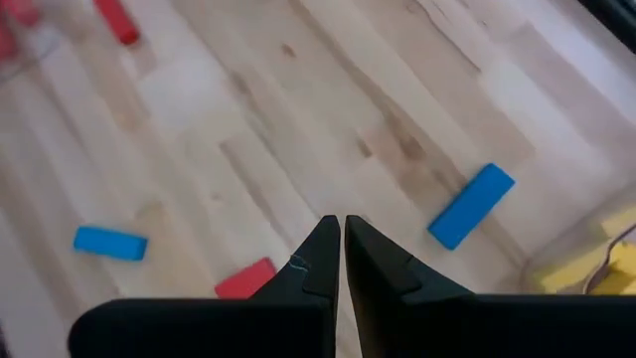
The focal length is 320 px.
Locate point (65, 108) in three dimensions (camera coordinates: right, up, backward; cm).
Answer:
(-30.9, 8.3, -39.2)

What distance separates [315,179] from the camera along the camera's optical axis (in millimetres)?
344

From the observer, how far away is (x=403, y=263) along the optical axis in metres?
0.072

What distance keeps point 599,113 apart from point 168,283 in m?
0.478

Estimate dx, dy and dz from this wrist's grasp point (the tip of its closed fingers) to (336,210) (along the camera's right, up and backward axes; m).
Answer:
(0.009, -0.016, -0.227)

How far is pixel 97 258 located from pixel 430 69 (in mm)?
422

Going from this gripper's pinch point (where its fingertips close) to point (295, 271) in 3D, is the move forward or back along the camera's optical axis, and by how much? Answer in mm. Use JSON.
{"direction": "back", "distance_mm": 42}

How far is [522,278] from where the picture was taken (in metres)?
0.306

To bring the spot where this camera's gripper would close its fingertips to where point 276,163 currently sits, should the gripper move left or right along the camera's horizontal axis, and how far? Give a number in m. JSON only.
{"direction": "left", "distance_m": 0.055}

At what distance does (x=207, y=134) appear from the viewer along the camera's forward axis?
36.5 cm

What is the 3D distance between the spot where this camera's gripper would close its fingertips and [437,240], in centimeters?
24.1

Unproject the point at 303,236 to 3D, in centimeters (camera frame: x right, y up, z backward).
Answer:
(-1.4, -6.1, -33.6)

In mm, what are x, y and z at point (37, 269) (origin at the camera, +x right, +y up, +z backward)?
(-319, -106, -363)

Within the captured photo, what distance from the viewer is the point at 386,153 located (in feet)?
1.114

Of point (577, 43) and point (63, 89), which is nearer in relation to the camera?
point (577, 43)

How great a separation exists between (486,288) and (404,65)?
0.798ft

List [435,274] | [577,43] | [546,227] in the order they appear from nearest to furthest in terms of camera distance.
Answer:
[435,274]
[546,227]
[577,43]

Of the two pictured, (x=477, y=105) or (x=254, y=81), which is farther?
(x=254, y=81)

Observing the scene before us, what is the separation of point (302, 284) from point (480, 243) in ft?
0.999

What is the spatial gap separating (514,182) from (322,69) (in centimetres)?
22.9

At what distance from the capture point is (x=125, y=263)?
0.353 m

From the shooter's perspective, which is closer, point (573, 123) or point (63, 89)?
point (573, 123)

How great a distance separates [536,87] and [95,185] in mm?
497

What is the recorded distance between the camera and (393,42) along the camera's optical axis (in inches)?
14.06

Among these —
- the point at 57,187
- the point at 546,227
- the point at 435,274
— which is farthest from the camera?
the point at 57,187

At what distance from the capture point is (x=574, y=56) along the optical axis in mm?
332

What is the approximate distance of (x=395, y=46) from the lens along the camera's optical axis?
0.356m
